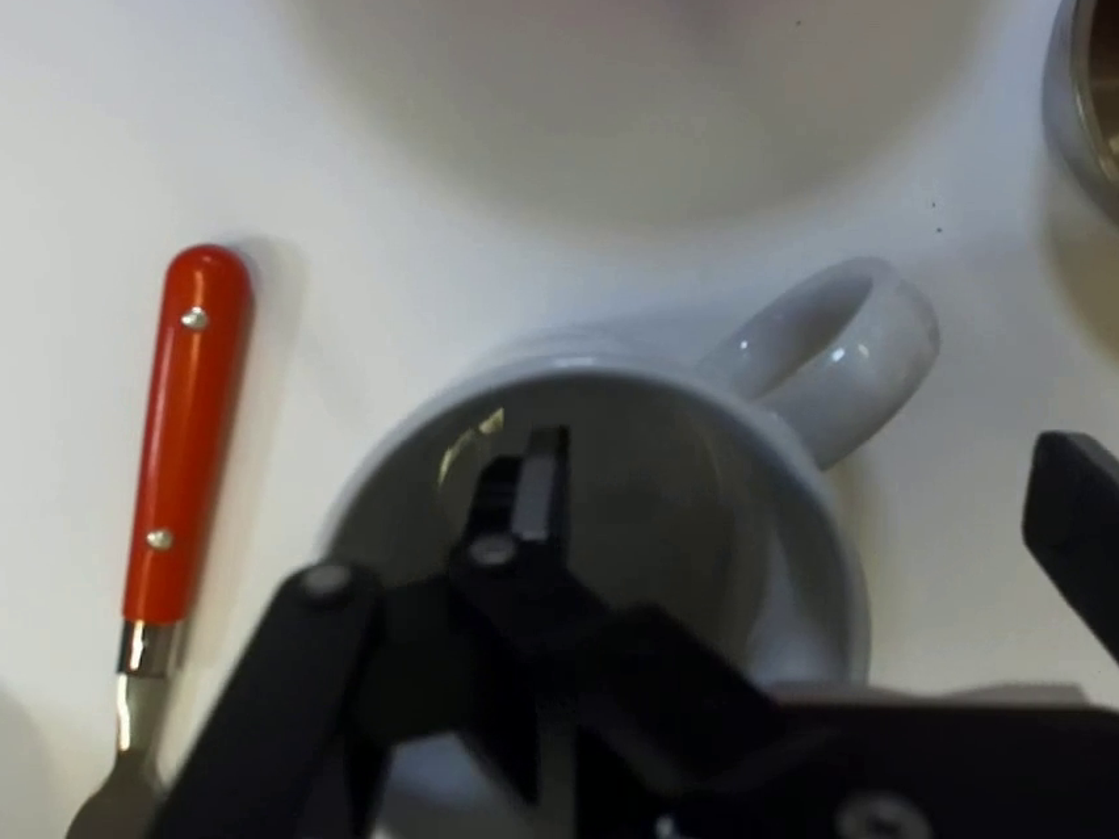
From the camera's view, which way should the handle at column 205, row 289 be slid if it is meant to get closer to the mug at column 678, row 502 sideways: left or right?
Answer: right
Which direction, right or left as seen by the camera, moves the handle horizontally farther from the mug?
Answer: left
